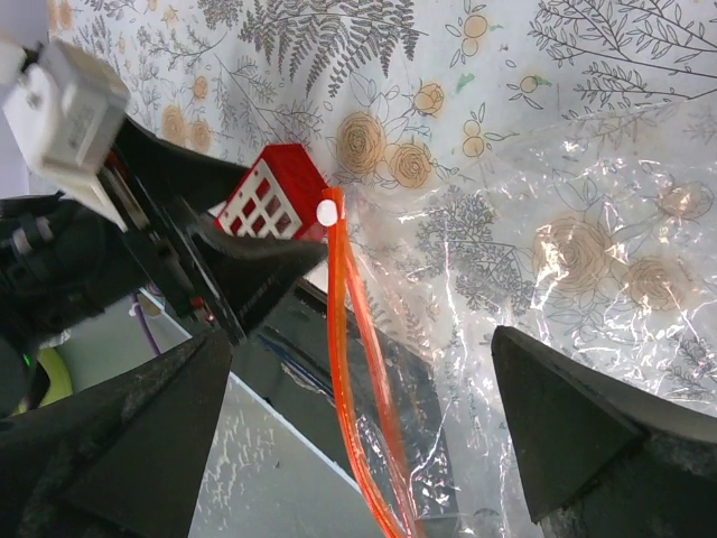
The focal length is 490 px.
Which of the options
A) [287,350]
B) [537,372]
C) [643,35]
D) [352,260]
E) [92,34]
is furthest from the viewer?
[92,34]

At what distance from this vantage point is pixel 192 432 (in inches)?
4.58

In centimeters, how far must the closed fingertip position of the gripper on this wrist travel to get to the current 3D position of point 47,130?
14.9

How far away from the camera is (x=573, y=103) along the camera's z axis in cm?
23.1

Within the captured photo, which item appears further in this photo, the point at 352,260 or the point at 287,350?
the point at 287,350

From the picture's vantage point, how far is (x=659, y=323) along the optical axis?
0.228 meters

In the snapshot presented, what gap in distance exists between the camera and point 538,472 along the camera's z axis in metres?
0.111

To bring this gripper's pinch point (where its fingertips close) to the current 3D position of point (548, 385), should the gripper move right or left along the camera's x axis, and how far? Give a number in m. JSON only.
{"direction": "right", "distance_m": 0.041}

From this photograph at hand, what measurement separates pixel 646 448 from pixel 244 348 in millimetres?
406

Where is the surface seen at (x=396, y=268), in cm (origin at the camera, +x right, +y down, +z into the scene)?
(2.5, 0.0, 32.0)

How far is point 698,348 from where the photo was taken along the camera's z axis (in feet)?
0.722

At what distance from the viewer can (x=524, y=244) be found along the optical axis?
261mm

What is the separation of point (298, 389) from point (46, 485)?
351mm

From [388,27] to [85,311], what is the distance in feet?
0.759

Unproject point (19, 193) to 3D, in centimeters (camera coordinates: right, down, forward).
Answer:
(-49.1, -11.0, 70.2)

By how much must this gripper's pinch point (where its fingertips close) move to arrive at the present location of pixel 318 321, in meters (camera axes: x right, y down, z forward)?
(-0.031, 0.020, 0.228)

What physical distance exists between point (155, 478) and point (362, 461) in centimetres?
18.4

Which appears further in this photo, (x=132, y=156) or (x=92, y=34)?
(x=92, y=34)

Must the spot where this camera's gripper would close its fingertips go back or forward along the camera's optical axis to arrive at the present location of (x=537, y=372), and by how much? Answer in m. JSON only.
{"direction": "back", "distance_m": 0.037}

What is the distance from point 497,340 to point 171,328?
450 mm

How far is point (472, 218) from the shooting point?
0.277m

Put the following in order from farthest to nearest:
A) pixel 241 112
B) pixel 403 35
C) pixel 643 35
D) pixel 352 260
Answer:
pixel 241 112
pixel 352 260
pixel 403 35
pixel 643 35

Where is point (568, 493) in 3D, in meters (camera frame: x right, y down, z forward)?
(0.042, 0.045, 0.094)

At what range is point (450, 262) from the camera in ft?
0.960

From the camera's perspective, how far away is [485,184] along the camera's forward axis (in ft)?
0.878

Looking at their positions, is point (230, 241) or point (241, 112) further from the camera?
point (241, 112)
